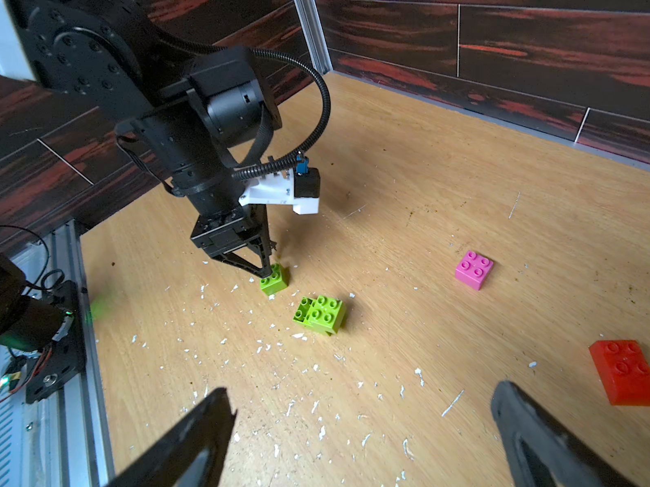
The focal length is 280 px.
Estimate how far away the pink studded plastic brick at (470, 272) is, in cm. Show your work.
Actual size ≈ 3.6 cm
Opposite edges: (465, 283), (480, 255)
Size in pixels = √((480 - 465)² + (283 - 255)²) = 32 px
Distance = focal length · actual size / size in pixels = 280 · 3.6 / 32 = 31.5 cm
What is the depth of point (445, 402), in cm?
26.9
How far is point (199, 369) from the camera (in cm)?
34.8
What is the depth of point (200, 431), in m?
0.084
